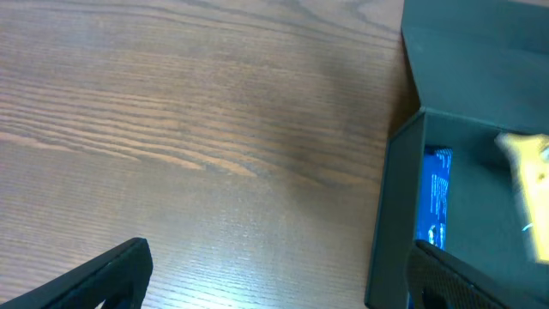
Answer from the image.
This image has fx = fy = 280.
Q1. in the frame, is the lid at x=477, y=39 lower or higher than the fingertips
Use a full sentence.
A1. In the frame, the lid at x=477, y=39 appears higher than the fingertips.

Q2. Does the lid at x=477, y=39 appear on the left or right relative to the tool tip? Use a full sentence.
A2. To reach the lid at x=477, y=39, the hand has to go right.

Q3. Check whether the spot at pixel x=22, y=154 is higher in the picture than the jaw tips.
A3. Yes.

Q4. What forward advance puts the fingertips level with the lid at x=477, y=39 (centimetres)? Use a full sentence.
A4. Depth-wise, along the approach, the lid at x=477, y=39 lies in front of the fingers by 32.4cm.

